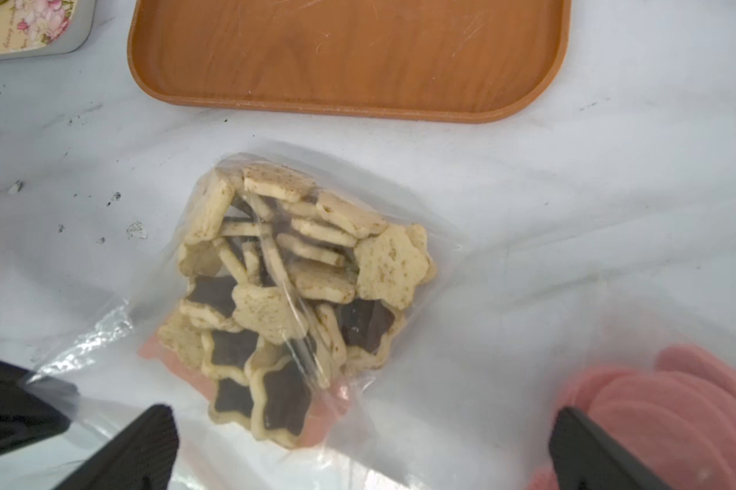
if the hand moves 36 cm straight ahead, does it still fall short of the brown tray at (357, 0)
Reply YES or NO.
NO
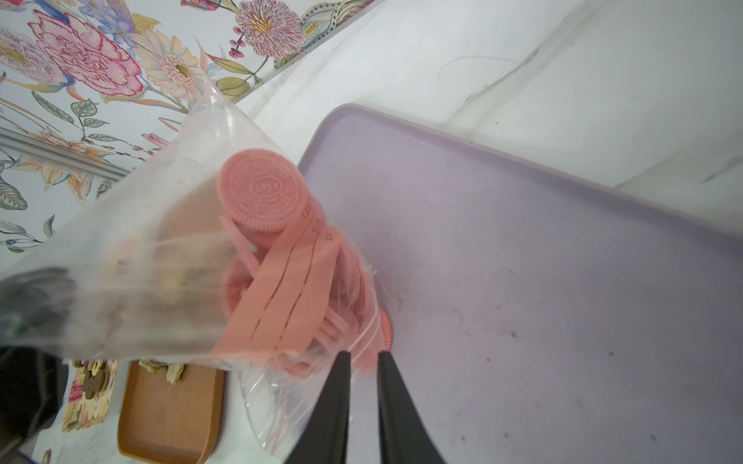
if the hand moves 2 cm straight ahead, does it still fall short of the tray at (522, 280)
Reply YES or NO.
YES
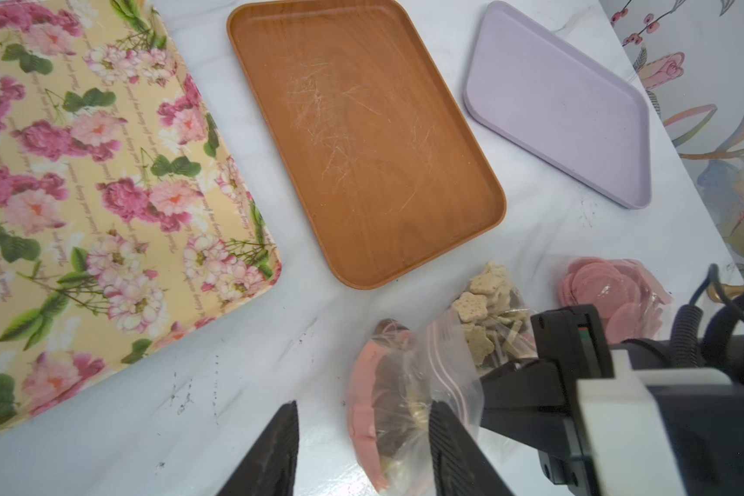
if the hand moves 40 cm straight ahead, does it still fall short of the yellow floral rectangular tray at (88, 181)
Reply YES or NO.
NO
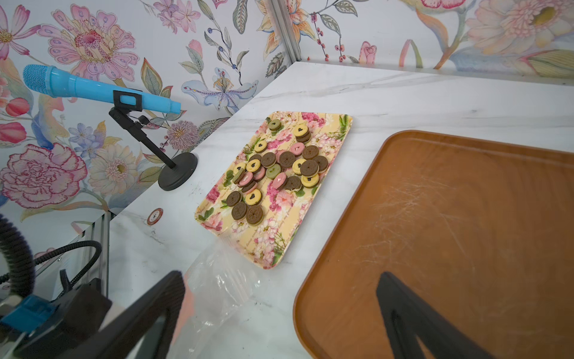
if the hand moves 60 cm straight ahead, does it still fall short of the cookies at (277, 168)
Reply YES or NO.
NO
